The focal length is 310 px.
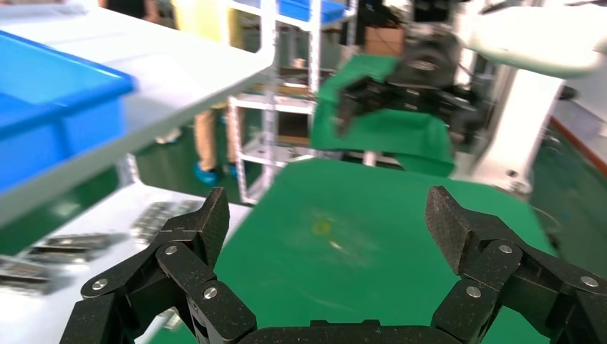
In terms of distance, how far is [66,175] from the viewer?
0.27 metres

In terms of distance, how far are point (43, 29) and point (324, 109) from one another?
3.331 feet

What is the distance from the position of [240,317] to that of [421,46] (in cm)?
35.8

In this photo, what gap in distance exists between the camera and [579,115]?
293.6 centimetres

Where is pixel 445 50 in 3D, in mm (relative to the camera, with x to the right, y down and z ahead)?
(159, -141, 348)

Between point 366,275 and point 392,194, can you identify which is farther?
point 392,194

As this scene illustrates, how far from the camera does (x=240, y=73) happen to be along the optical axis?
55.0 centimetres

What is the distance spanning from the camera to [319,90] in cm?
146.4

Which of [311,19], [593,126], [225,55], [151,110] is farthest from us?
[593,126]

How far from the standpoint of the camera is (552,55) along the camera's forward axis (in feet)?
1.58

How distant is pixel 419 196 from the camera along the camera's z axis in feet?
2.40

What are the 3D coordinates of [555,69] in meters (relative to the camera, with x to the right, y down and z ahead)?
(0.403, -0.172, 0.496)

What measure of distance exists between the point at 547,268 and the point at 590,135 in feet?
11.90

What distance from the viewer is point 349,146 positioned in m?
1.45

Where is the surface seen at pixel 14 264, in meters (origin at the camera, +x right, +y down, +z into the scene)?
(-0.595, 0.183, 0.635)

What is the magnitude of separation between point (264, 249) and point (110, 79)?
362mm

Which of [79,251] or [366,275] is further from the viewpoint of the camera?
[79,251]

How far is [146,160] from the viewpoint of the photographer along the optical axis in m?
2.44

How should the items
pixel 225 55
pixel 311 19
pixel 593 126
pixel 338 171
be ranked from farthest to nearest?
pixel 593 126 > pixel 311 19 > pixel 338 171 > pixel 225 55

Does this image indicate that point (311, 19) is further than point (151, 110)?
Yes

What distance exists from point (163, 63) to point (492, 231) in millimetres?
605

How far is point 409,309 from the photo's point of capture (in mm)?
471

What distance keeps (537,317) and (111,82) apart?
373 millimetres
